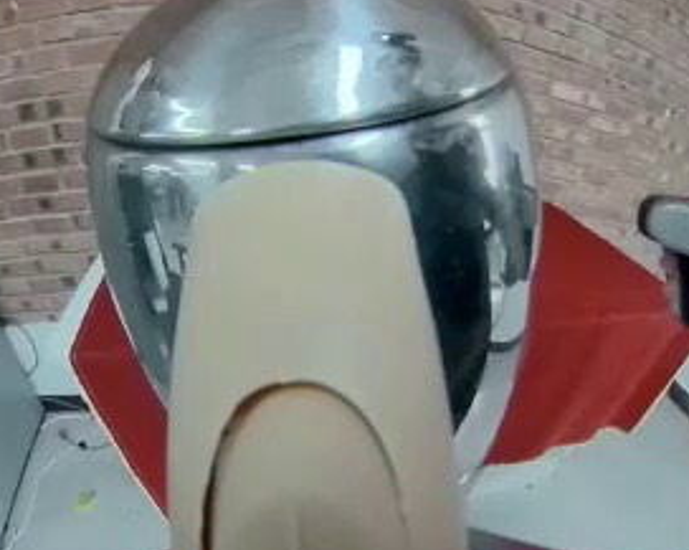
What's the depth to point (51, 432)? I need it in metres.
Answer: Roughly 1.030 m.
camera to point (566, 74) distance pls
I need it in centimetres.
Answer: Point (566, 74) sits about 95.7 cm away.
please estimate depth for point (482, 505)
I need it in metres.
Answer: Looks like 0.981 m.
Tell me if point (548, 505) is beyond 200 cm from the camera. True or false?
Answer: false
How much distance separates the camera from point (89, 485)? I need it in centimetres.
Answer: 90.6 cm.
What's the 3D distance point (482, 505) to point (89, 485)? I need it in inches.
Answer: Looks like 46.9 in.
